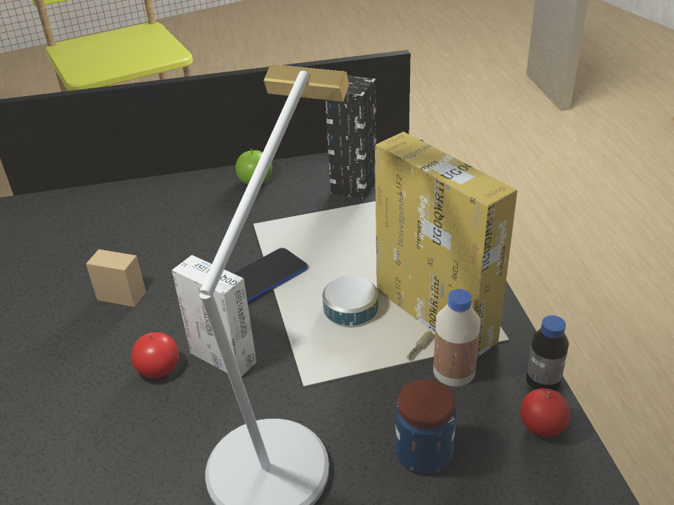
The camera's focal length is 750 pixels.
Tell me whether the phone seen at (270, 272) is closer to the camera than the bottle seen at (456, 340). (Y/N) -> N
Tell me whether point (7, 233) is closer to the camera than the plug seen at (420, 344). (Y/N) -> N
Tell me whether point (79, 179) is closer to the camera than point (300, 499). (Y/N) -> N
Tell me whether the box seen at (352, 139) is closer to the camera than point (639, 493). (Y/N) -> Y
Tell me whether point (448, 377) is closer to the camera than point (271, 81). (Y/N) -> N
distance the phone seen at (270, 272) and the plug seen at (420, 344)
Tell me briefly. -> approx 0.3 meters
